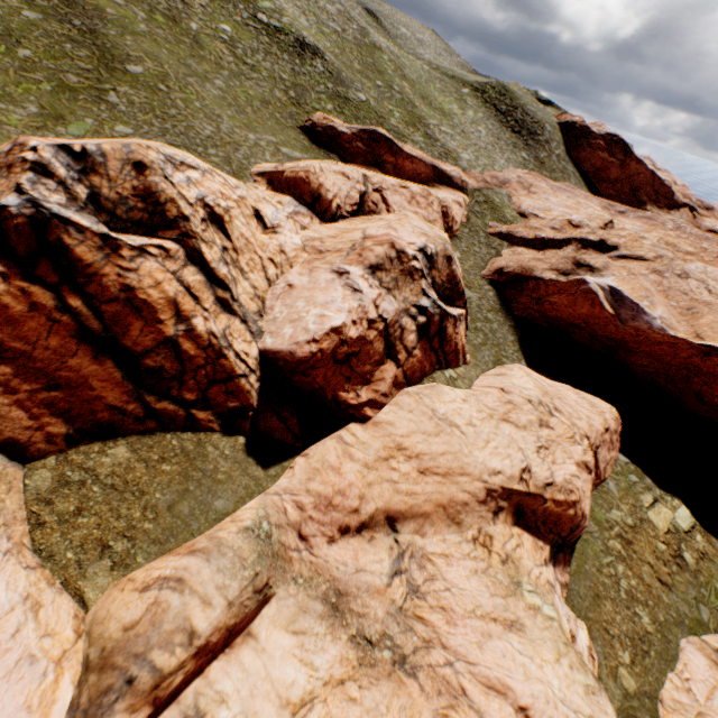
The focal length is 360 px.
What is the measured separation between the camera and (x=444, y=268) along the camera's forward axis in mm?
23016

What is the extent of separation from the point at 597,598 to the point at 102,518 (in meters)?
24.1

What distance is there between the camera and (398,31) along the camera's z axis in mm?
70250

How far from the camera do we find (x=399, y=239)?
2173 centimetres

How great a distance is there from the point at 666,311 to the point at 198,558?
37410 mm

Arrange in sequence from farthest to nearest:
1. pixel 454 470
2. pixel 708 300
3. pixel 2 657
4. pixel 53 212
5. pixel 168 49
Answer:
pixel 708 300 > pixel 168 49 > pixel 454 470 > pixel 53 212 > pixel 2 657

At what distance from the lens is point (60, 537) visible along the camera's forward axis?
12.4 metres

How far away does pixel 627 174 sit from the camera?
59.2 metres

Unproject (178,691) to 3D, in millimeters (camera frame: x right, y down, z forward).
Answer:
(-5310, 9809, 10586)

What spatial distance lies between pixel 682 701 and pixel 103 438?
29662 millimetres

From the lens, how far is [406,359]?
778 inches

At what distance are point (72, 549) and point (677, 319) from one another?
41953 millimetres

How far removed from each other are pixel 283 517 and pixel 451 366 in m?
14.2

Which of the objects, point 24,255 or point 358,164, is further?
point 358,164

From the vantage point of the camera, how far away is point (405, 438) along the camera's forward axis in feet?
58.7

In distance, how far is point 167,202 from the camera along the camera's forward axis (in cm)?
1523

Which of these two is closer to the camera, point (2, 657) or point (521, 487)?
point (2, 657)

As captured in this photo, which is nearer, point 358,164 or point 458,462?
point 458,462

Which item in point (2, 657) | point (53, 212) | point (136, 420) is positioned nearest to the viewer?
point (2, 657)

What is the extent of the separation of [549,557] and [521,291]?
843 inches

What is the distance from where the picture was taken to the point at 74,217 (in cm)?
1307

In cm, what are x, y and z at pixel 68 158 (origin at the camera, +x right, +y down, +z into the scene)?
(-1135, -784, 1405)

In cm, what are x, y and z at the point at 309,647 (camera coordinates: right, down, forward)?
(-171, 992, 1233)
